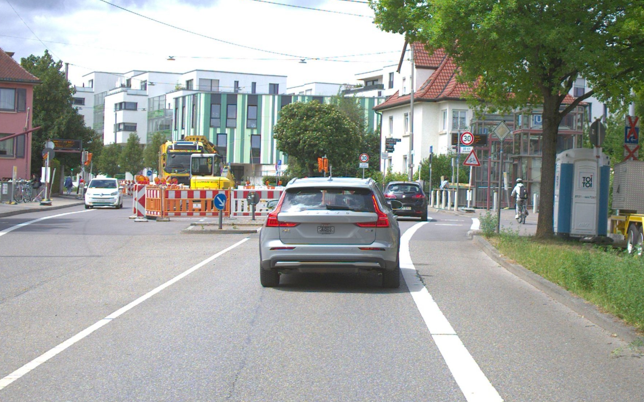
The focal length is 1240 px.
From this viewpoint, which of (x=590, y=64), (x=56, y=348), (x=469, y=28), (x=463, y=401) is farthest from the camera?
(x=590, y=64)

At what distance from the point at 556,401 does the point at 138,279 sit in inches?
394

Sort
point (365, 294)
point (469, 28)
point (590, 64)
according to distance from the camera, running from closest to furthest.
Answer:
point (365, 294)
point (469, 28)
point (590, 64)

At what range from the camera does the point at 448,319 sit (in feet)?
43.1

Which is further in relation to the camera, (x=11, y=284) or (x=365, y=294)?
(x=11, y=284)

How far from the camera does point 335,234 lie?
50.8 feet

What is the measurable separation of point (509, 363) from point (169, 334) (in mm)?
3443

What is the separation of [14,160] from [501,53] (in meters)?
56.2

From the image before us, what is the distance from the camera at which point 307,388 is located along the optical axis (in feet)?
29.3

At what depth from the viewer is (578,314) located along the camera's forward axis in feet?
45.4

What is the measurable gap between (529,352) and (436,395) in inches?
91.5

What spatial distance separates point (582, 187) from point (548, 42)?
542 centimetres

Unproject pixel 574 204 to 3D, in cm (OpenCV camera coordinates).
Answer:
(606, 7, 2988)

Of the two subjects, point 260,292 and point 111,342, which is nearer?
point 111,342

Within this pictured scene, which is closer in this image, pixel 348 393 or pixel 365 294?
pixel 348 393

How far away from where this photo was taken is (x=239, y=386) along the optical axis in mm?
8896

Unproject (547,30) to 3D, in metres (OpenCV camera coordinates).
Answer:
(4.59, -3.46, 25.34)

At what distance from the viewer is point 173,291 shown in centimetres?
1587

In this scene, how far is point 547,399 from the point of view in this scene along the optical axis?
850 cm

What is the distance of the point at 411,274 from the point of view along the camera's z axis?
18877mm

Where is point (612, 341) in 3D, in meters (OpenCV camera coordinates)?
(2.71, 1.30, 11.57)

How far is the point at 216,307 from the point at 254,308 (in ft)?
1.47

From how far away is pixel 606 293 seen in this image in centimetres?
1473
